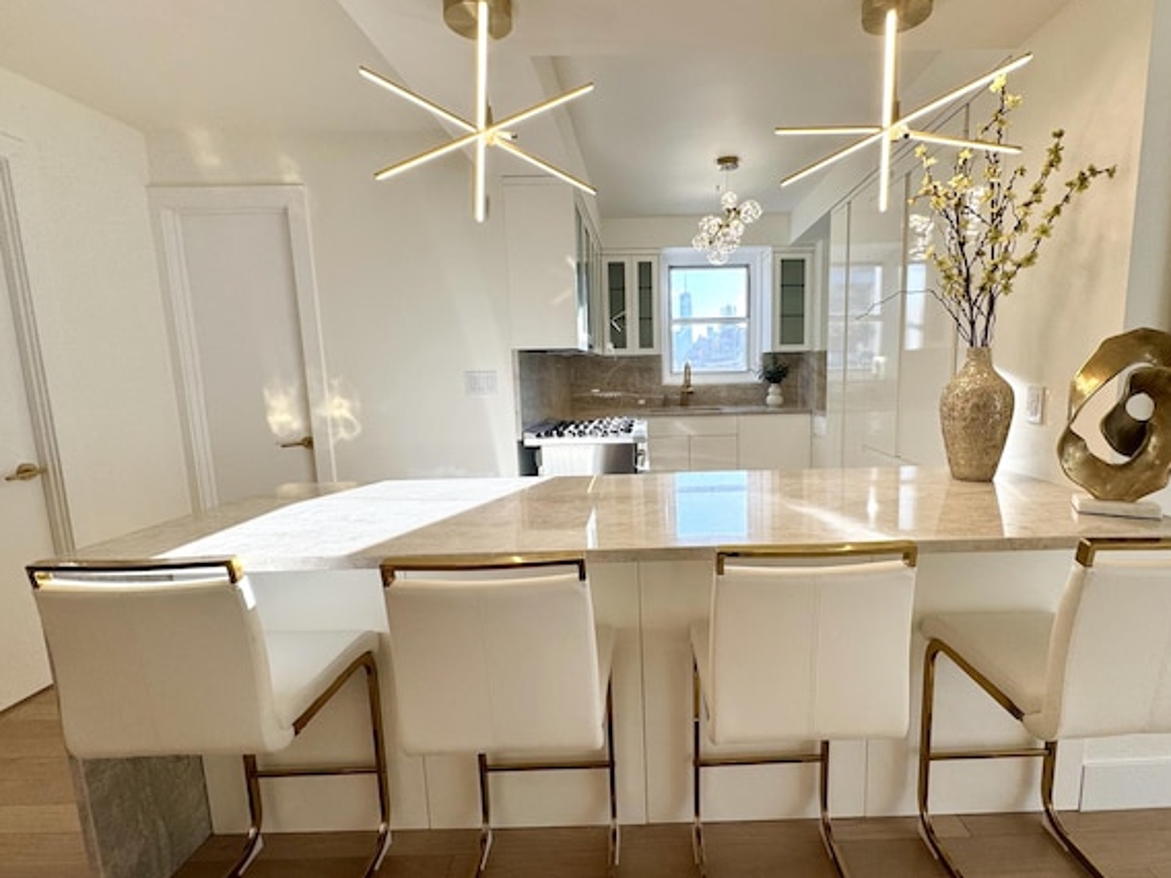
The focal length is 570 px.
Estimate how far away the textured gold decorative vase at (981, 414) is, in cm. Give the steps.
Edge pixels: (976, 346), (976, 482)
True span ≈ 39.6 cm
Span in pixels = 482 − 346 = 136 px
Depth = focal length × true span / span in pixels = 570 × 39.6 / 136 = 166.0 cm
